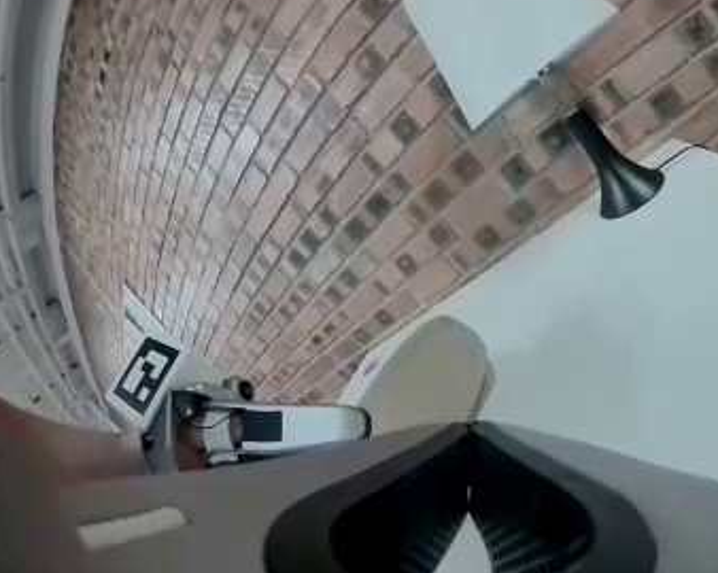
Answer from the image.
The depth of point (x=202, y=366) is 9.7 inches.
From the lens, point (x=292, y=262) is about 31.6 inches away.
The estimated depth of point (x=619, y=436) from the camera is 5.8 inches.
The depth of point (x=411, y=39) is 16.6 inches.
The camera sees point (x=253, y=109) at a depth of 25.0 inches.
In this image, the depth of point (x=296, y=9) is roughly 19.1 inches.
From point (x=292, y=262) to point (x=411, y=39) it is 21.5 inches.
